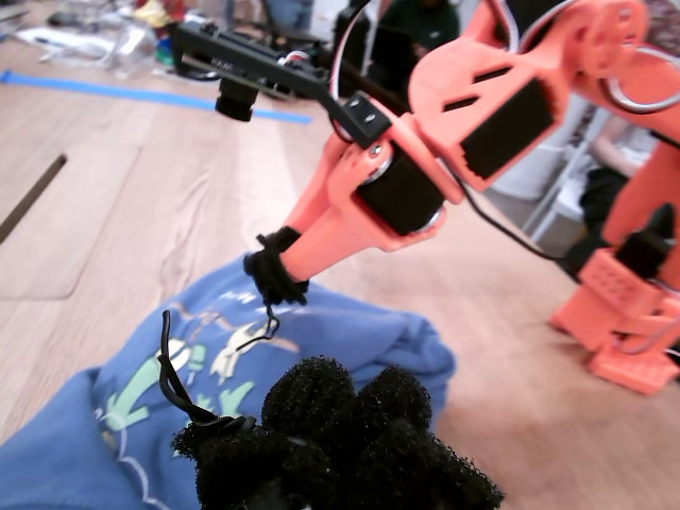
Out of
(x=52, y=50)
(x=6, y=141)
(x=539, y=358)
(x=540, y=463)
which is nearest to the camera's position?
(x=540, y=463)

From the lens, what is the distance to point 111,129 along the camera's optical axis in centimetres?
54.2

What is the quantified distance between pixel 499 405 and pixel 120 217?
40.1cm

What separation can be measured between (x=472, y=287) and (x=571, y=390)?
0.441 feet

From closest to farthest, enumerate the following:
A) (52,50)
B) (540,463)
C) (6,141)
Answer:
(540,463) < (6,141) < (52,50)

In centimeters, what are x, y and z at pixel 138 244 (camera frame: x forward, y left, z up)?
(35.9, 19.6, 0.5)

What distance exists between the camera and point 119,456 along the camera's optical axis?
0.184 metres

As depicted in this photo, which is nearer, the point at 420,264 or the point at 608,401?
the point at 608,401

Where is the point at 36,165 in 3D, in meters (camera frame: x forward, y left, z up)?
(0.438, 0.361, 0.101)

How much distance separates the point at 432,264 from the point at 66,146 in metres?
0.495

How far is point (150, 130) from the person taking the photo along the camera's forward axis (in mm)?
560

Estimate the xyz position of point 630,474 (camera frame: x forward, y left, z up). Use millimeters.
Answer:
(262, -208, -161)

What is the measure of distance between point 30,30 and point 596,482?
1.308 m

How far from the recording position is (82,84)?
66.5 cm

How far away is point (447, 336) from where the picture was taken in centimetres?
34.6

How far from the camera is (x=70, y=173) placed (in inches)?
17.13

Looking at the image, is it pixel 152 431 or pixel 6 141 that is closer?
pixel 152 431

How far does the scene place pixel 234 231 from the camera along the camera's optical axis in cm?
39.9

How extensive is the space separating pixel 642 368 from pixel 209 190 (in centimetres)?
48.6

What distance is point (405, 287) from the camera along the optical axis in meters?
0.393

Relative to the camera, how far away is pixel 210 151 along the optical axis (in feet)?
1.764

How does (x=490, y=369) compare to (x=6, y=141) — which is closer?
(x=490, y=369)

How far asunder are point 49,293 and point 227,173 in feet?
0.836
